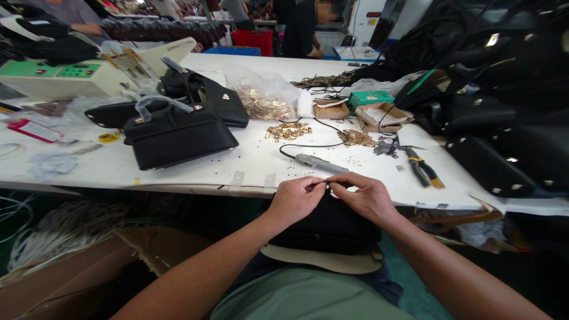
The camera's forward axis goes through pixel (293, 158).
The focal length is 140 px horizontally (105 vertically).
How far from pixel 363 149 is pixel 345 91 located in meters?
0.476

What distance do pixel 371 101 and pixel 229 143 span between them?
58.2 cm

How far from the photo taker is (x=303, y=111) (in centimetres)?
59.7

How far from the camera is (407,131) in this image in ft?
1.854

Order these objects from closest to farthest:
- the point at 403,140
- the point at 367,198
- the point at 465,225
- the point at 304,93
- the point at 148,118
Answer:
the point at 367,198, the point at 148,118, the point at 403,140, the point at 304,93, the point at 465,225

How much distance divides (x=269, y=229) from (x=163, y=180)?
0.383m

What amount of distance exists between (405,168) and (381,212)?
0.324 metres

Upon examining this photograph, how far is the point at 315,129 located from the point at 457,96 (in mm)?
538

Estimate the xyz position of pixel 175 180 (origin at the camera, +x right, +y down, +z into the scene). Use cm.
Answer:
(-33.7, 8.5, 39.6)

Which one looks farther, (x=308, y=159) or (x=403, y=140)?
(x=403, y=140)

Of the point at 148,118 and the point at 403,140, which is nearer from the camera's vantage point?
the point at 148,118

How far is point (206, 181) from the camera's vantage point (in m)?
0.398

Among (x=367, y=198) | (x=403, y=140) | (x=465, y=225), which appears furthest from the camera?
(x=465, y=225)

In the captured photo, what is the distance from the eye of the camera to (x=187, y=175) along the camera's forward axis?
0.409m

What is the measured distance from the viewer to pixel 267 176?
416mm

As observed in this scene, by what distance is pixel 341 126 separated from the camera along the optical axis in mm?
589

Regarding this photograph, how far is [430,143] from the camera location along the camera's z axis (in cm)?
53.3

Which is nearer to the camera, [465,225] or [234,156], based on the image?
[234,156]

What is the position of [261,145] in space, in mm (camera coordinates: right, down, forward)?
(-113, -63, 501)

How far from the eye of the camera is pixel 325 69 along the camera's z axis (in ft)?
3.145

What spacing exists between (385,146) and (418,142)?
0.151 metres

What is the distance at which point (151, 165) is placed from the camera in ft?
1.201

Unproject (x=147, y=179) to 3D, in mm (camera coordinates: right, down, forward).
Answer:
(-418, 80, 397)
